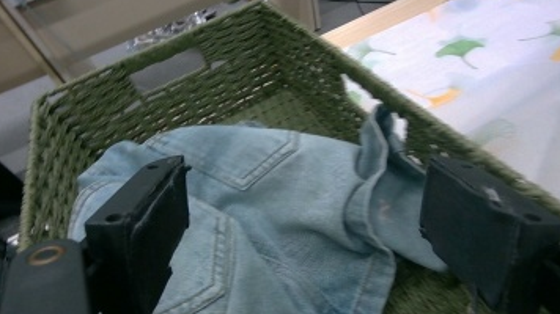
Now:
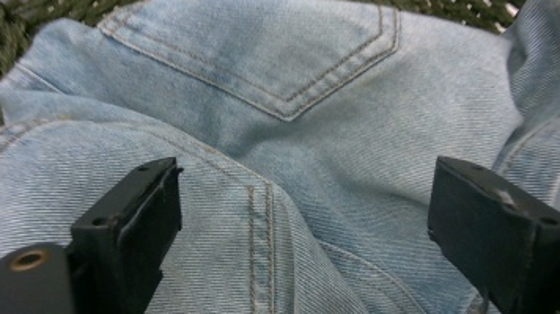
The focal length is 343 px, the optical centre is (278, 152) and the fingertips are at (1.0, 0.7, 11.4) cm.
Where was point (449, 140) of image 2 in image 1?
[325, 192]
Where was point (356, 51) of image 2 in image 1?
[276, 151]
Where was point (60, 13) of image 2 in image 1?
[113, 144]
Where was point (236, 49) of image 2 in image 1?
[216, 152]
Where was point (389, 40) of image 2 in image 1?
[292, 145]
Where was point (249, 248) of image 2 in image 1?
[214, 249]
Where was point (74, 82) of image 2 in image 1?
[124, 173]
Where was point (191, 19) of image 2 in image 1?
[193, 138]
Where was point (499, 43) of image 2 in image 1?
[349, 146]
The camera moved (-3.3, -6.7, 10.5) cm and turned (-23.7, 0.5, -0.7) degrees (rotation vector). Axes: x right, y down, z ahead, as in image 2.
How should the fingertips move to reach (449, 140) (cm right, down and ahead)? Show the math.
In image 1: (325, 192)
Lens distortion: small
Without the rotation = (325, 192) rotated by (23.7, -0.5, 0.7) degrees = (324, 47)
Disparity in x = 324 - 449 = -125 px
Pixels from centre = 324 - 278 = 46 px
Depth = (focal length * move right - pixels from centre * move ahead) / disparity = (343 * (-3.3) - 46 * 10.5) / (-125) = (-1131.9 - 483) / (-125) = -1614.9 / (-125) = 12.9 cm
Right of the camera = (x - centre x) * depth / focal length = (449 - 278) * 12.9 / 343 = 6.4 cm
Down from the camera = (y - centre y) * depth / focal length = (140 - 152) * 12.9 / 343 = -0.5 cm
From the fingertips = (right, down, depth) - fingertips = (6.4, -0.5, 12.9) - (1.0, 0.7, 11.4) = (5.4, -1.2, 1.5) cm
Between the fingers? no
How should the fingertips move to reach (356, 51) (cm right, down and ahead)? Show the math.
In image 1: (276, 151)
Lens distortion: small
Without the rotation = (276, 151) rotated by (23.7, -0.5, 0.7) degrees = (274, 0)
Disparity in x = 274 - 356 = -82 px
Pixels from centre = 274 - 278 = -4 px
Depth = (focal length * move right - pixels from centre * move ahead) / disparity = (343 * (-3.3) - (-4) * 10.5) / (-82) = (-1131.9 - (-42)) / (-82) = -1089.9 / (-82) = 13.3 cm
Right of the camera = (x - centre x) * depth / focal length = (356 - 278) * 13.3 / 343 = 3.0 cm
Down from the camera = (y - centre y) * depth / focal length = (51 - 152) * 13.3 / 343 = -3.9 cm
From the fingertips = (right, down, depth) - fingertips = (3.0, -3.9, 13.3) - (1.0, 0.7, 11.4) = (2.0, -4.6, 1.9) cm
Between the fingers? no
